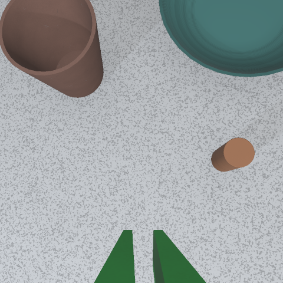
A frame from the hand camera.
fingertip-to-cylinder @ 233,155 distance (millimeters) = 174
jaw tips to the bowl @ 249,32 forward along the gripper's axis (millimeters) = 258
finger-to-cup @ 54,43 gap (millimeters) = 269
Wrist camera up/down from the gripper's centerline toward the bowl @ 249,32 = up
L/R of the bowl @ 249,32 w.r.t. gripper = right
